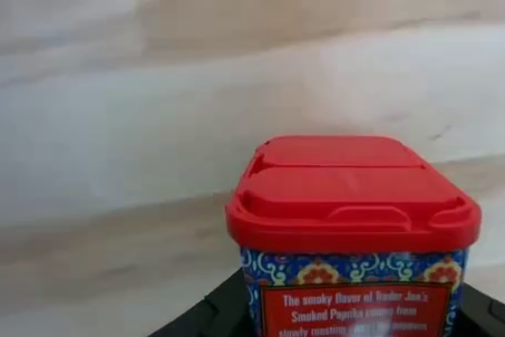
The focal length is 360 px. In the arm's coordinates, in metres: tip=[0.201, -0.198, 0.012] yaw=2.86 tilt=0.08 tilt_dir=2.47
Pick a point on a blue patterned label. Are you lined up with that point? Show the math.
Blue patterned label: at (352, 273)
Going straight down, the gripper lands at: (338, 267)
Gap right in the image ≈ -0.005 m (measured parallel to the ground, though from here the point appears right of the landing spot)
Gap up in the image ≈ 0.025 m
Image right, in the arm's axes = (cos(yaw), sin(yaw)) = (cos(2.86), sin(2.86)) = (-0.961, 0.278)
Image up, in the arm's axes = (-sin(yaw), cos(yaw)) = (-0.278, -0.961)
Move = gap right × image right + gap up × image up = -0.005 × (-0.961, 0.278) + 0.025 × (-0.278, -0.961) = (-0.002, -0.025) m
Goal = tip + move = (0.201, -0.198) + (-0.002, -0.025) = (0.199, -0.223) m
Distance to move = √((-0.002)² + (-0.025)²) = 0.025 m
Lined up (within 0.02 m)? 0.025 ≥ 0.02, so no
